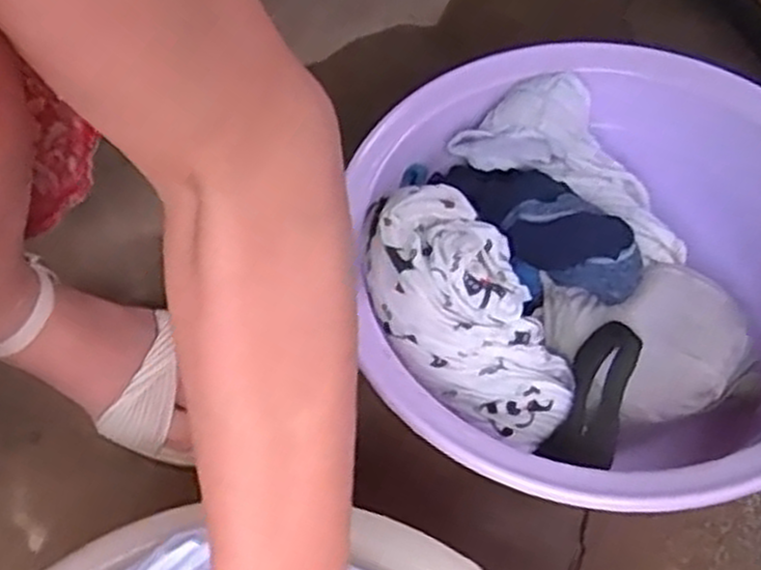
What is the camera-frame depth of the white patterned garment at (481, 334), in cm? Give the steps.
Edges: (402, 187), (530, 451)
Physical size parallel to the image plane ≈ 17.3 cm
Size in the image = √((530 − 402)² + (451 − 187)²) = 293 px
Focal length ≈ 810 px
Distance from the camera = focal length × physical size ÷ size in the image = 810 × 17.3 ÷ 293 = 47.8 cm
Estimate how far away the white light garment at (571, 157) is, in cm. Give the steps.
Edges: (457, 133), (685, 261)
Physical size parallel to the image plane ≈ 18.0 cm
Size in the image = √((685 − 457)² + (261 − 133)²) = 261 px
Distance from the camera = focal length × physical size ÷ size in the image = 810 × 18.0 ÷ 261 = 55.9 cm
